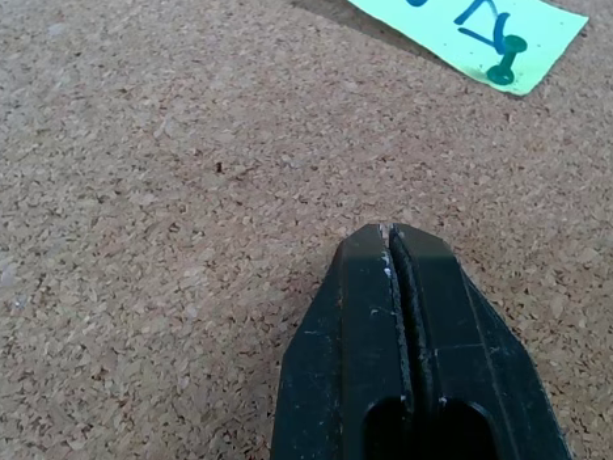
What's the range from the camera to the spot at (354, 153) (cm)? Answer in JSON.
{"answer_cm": 12.8}
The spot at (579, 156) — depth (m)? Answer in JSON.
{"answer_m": 0.130}
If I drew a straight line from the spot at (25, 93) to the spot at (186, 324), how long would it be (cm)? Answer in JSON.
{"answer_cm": 8.3}
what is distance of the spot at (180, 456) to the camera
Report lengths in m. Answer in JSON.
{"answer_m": 0.089}
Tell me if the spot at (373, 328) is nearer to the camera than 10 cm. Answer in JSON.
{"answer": true}
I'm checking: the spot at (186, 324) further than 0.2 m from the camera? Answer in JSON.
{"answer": false}
